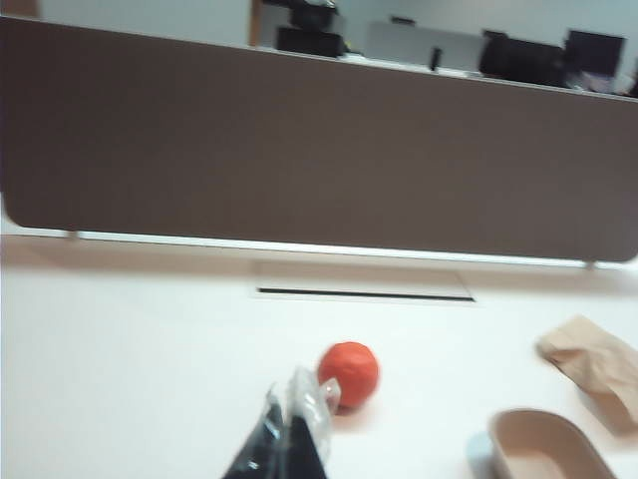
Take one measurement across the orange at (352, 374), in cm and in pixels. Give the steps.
Physical size: about 6.7 cm
Opposite edges: (329, 348), (369, 394)
Apparent size = sqrt((369 - 329)^2 + (394 - 348)^2) = 61 px
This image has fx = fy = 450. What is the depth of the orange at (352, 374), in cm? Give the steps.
Depth = focal length * physical size / apparent size = 450 * 6.7 / 61 = 49.4 cm
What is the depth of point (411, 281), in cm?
80.6
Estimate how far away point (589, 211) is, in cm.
85.8
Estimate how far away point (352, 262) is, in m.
0.84
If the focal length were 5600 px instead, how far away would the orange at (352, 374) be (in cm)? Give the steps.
Depth = focal length * physical size / apparent size = 5600 * 6.7 / 61 = 615.1 cm
